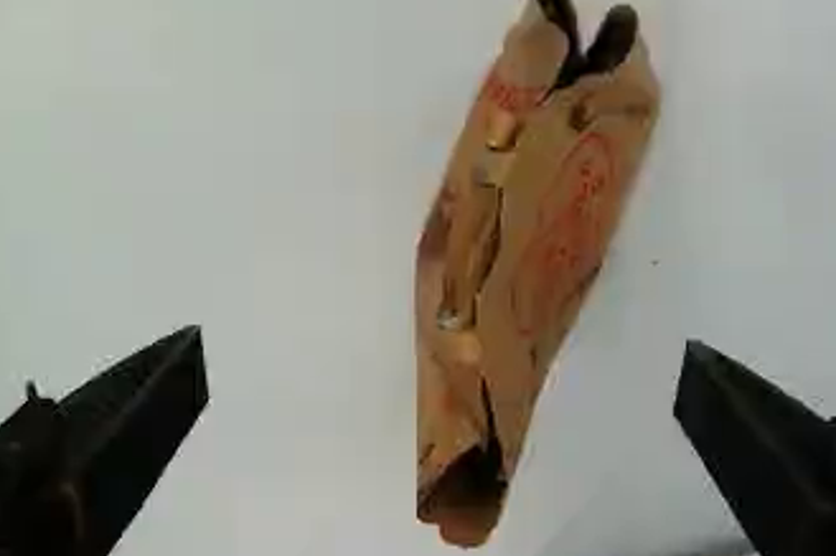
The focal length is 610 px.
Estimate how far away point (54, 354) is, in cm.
84.0
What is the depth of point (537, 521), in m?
0.76
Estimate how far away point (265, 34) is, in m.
0.73
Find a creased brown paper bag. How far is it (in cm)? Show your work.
Location: (550, 148)
Opposite edges: (416, 493), (587, 50)
Size in the image = sqrt((587 - 416)^2 + (493 - 50)^2) = 475 px
Real size: about 30.5 cm
Distance from the camera = focal length * real size / size in the image = 610 * 30.5 / 475 = 39.2 cm
